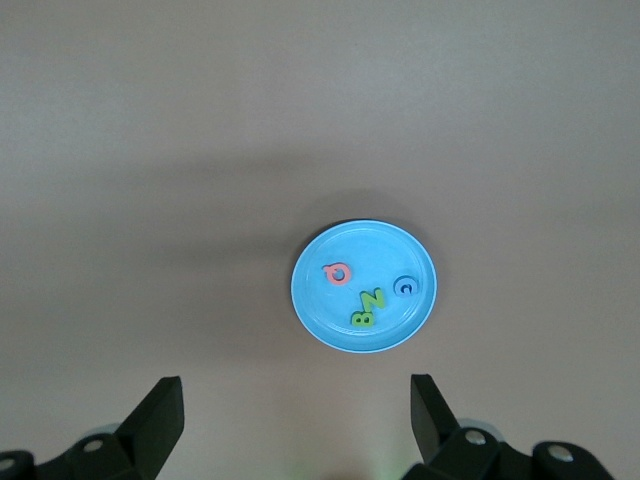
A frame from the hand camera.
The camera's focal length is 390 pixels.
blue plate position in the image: x=364, y=250
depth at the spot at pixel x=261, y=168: 50.7 centimetres.
